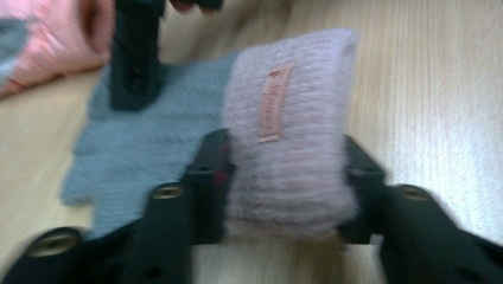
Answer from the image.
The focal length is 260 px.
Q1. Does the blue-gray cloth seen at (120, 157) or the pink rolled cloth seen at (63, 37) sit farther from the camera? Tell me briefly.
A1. That would be the pink rolled cloth.

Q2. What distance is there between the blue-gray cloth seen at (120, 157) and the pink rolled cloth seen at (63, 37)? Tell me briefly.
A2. Estimated: 100 millimetres.

